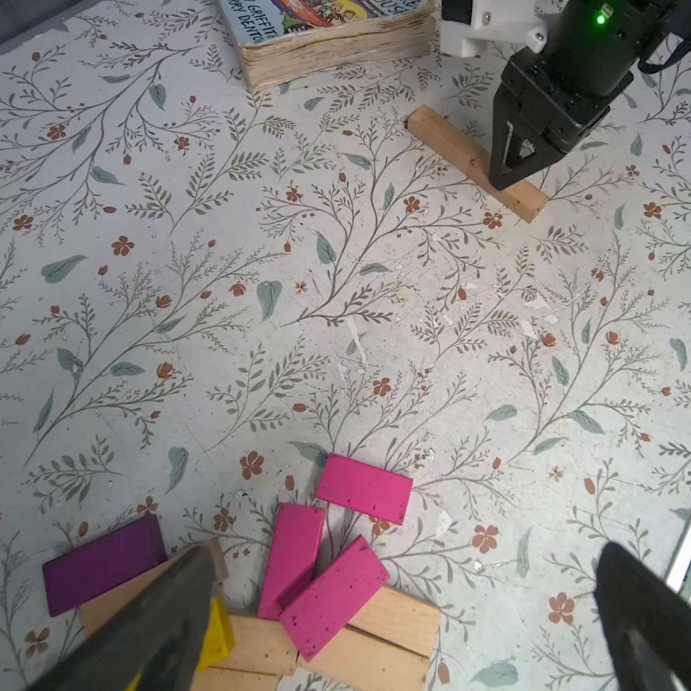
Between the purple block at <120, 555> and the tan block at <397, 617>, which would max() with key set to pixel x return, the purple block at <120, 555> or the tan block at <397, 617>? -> The tan block.
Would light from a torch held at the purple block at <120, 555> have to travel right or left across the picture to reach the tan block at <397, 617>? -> Right.
